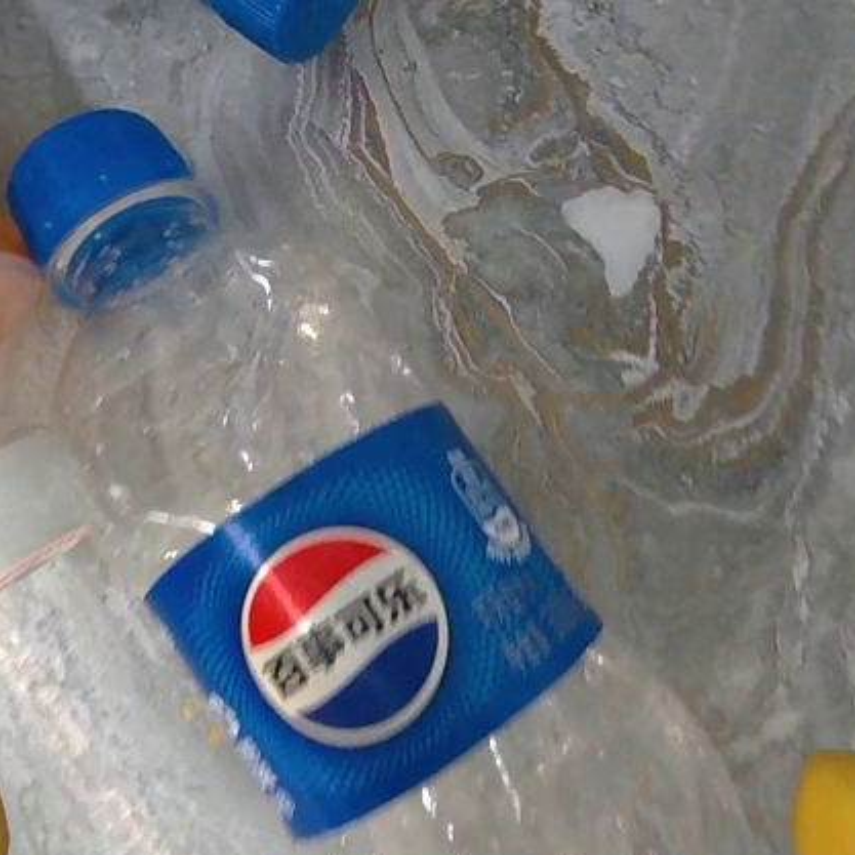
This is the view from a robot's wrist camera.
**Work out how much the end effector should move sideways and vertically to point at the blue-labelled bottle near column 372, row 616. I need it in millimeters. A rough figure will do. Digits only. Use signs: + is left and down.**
(+4, -15)

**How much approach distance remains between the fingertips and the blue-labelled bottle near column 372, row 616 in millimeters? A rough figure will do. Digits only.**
15

